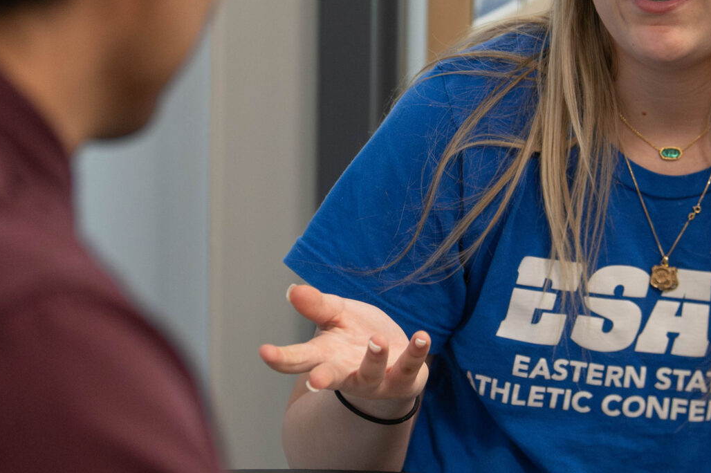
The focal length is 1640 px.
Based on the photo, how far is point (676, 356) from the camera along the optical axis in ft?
5.45

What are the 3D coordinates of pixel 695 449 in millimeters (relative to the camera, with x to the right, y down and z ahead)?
(341, 212, 1667)

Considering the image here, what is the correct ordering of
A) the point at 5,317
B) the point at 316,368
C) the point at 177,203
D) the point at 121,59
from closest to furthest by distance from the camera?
the point at 5,317 < the point at 121,59 < the point at 316,368 < the point at 177,203

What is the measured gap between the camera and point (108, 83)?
2.28 ft

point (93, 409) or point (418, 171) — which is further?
point (418, 171)

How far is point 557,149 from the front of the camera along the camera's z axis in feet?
5.66

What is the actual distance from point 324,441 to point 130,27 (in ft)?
3.21

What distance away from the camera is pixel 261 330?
245 cm

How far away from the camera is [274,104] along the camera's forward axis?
2389 millimetres

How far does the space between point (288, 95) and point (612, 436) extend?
0.90 metres

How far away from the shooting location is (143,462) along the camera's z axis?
1.89 feet

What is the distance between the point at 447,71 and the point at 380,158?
0.14 m

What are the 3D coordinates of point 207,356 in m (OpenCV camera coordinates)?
(-0.22, 0.18, 2.49)

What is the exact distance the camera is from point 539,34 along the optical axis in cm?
186

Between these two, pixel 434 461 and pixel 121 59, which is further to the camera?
pixel 434 461

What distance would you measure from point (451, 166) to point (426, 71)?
0.47ft

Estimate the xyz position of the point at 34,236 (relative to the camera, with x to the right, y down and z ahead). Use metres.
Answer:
(-0.12, 0.00, 0.60)

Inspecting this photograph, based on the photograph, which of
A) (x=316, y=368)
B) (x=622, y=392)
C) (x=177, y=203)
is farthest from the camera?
(x=177, y=203)

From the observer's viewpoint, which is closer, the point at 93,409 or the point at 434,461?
the point at 93,409

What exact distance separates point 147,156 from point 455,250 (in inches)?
26.2

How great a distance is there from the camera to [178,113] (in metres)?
2.34

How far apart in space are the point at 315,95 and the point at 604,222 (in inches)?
30.1

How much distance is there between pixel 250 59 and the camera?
7.81 ft
